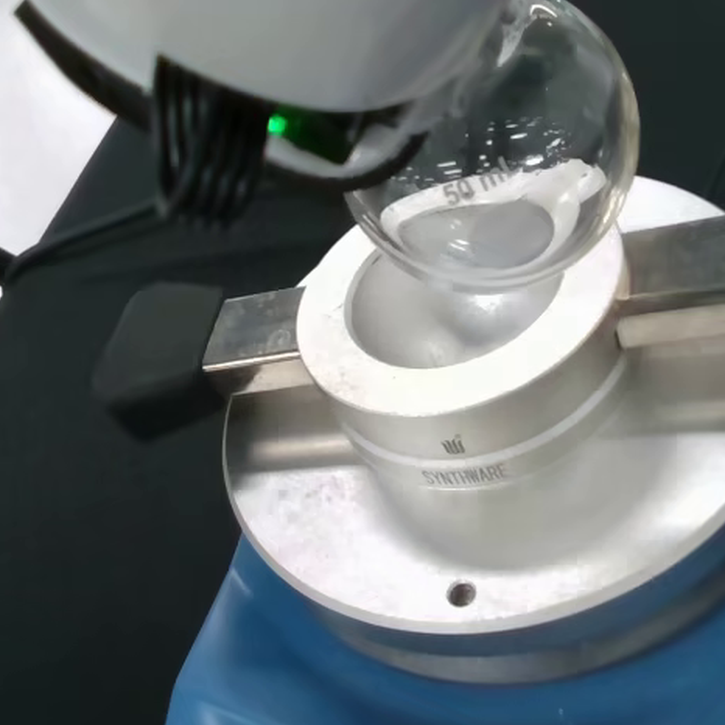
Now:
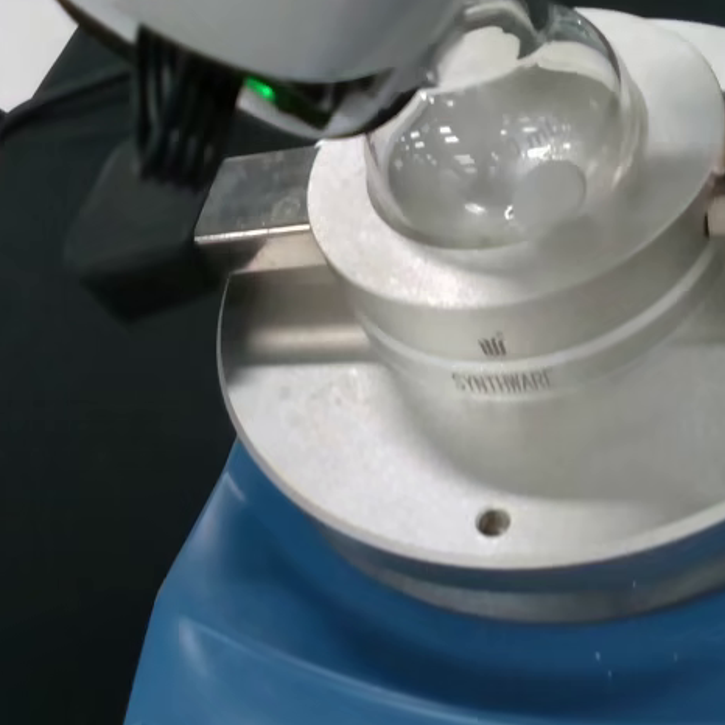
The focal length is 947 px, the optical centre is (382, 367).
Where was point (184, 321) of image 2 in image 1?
[187, 438]
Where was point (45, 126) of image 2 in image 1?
[54, 267]
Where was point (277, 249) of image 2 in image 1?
[272, 373]
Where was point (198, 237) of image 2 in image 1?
[205, 365]
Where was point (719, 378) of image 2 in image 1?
[641, 464]
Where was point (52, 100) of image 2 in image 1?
[59, 243]
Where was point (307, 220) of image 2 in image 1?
[296, 348]
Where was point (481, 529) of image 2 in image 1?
[452, 601]
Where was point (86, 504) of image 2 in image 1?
[101, 612]
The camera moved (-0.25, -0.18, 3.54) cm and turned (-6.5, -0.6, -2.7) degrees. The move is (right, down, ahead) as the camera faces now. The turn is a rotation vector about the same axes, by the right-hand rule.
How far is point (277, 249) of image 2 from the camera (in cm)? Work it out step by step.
In image 1: (272, 373)
Lens distortion: small
With the camera's turn undone = (272, 373) rotated by (6.5, 0.6, 2.7) degrees = (284, 260)
Parallax in y = 260 − 249 = 11 px
Pixels from centre = 260 − 367 = -107 px
Depth = (focal length × move down − pixels from centre × move ahead) ÷ parallax = (947 × (-0.18) − (-107) × 3.54) ÷ 11 = (-170.46 − (-378.78)) ÷ 11 = 208.32 ÷ 11 = 18.9 cm
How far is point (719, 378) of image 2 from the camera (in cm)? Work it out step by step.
In image 1: (641, 464)
Lens distortion: small
With the camera's turn undone = (641, 464) rotated by (6.5, 0.6, 2.7) degrees = (648, 369)
Parallax in x = 648 − 719 = -71 px
Pixels from centre = 648 − 382 = 266 px
Depth = (focal length × move right − pixels from centre × move ahead) ÷ parallax = (947 × (-0.25) − 266 × 3.54) ÷ (-71) = (-236.75 − 941.64) ÷ (-71) = -1178.39 ÷ (-71) = 16.6 cm
